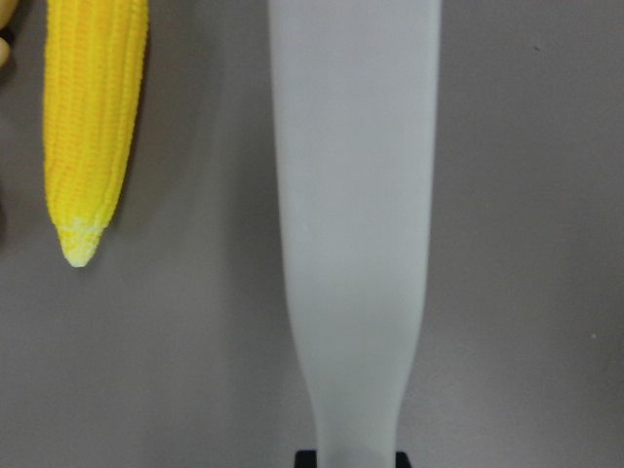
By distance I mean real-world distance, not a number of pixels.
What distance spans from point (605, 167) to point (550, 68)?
7.4 cm

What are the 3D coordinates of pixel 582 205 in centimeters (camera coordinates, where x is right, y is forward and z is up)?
(17.9, 29.9, 1.8)

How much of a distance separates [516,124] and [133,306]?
0.30 metres

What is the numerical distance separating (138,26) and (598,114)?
0.28 metres

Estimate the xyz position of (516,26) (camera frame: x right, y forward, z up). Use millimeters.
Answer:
(122, 271, 124)

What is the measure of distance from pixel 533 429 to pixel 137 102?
0.38m

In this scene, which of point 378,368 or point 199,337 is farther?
point 199,337

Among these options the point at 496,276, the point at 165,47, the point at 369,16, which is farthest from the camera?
the point at 496,276

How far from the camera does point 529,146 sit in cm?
29.0

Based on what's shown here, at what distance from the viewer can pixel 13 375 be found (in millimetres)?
360

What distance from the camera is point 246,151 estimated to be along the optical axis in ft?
0.99

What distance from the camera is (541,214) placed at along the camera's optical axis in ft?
0.99

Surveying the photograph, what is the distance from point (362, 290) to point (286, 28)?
0.243 ft

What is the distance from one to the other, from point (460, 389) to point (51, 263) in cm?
32.0

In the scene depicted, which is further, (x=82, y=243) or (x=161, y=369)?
(x=161, y=369)

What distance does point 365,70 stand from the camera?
11.8 cm

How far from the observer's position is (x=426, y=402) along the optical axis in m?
0.35

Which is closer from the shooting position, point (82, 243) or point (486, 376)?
point (82, 243)

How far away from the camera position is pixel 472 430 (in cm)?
35.2

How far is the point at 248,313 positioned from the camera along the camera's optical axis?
13.16 inches

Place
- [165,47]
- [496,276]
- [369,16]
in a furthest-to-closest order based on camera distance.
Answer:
[496,276]
[165,47]
[369,16]

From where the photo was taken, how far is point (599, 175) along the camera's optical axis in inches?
11.53

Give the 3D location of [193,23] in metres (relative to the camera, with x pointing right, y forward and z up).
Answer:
(-0.075, 0.281, 0.130)
